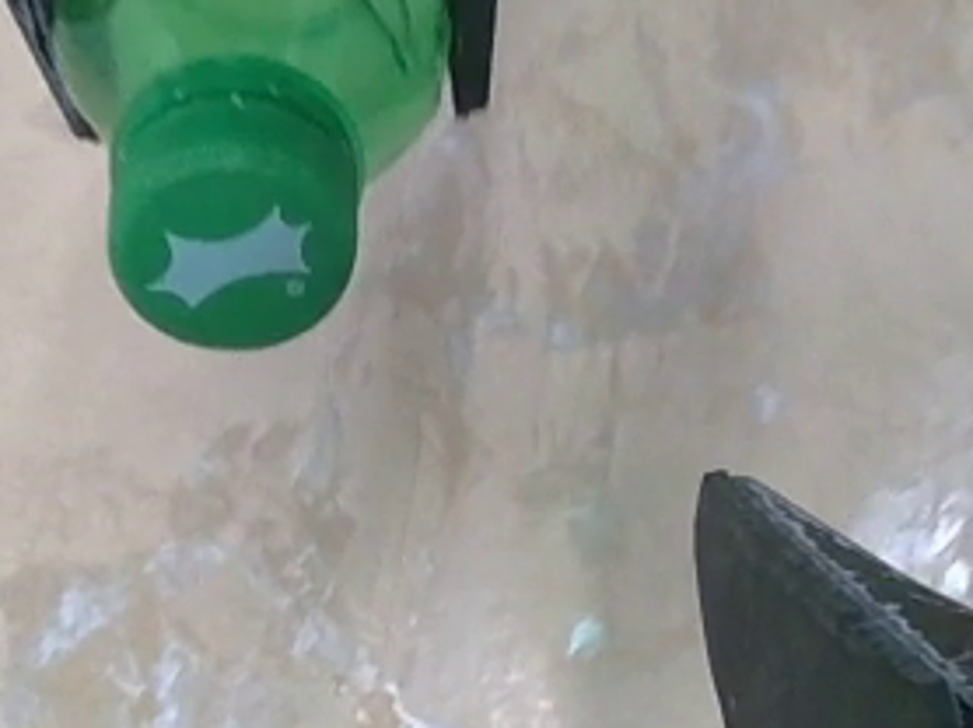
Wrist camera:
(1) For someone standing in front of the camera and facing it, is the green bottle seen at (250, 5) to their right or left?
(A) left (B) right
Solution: B
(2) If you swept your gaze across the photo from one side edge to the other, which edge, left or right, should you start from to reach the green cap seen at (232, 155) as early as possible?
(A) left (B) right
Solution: A
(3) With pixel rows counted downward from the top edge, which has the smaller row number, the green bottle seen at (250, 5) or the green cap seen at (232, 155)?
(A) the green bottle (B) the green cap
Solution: A
